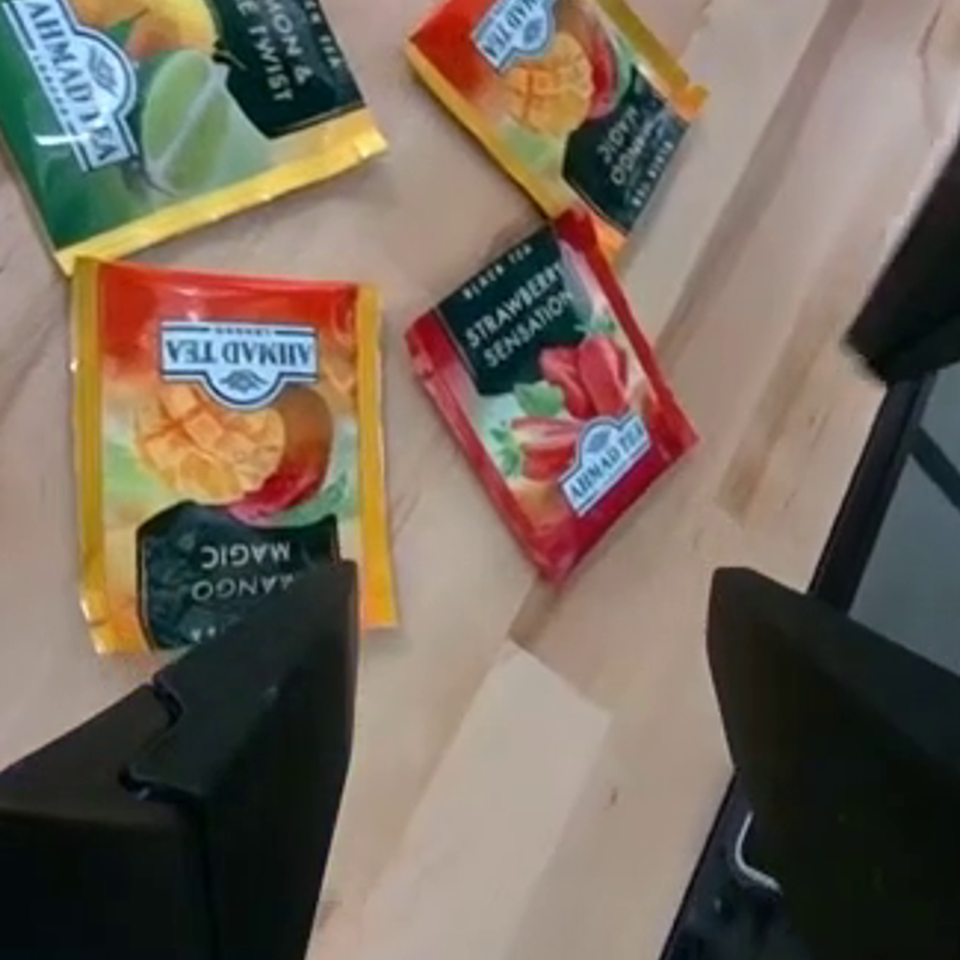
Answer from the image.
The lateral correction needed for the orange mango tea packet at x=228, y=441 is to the left.
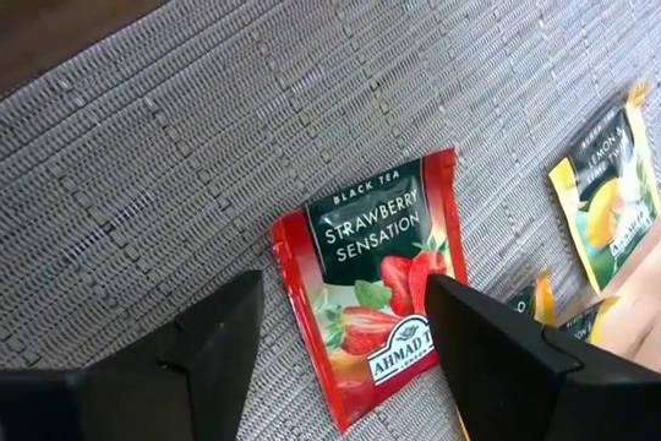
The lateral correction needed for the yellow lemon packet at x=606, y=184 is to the right.
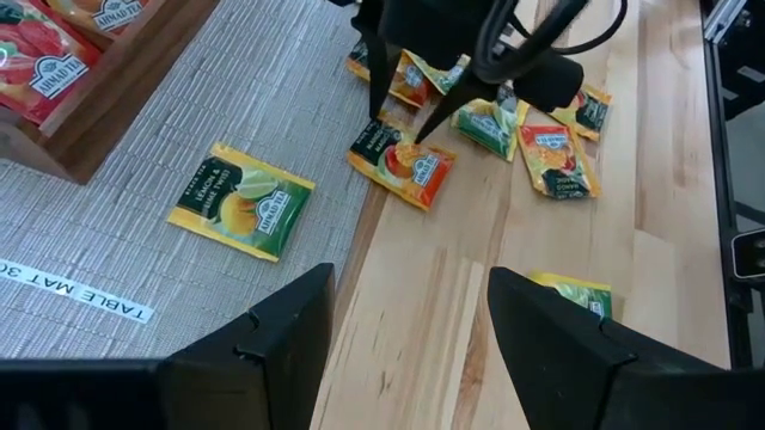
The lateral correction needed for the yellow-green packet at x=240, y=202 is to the left.
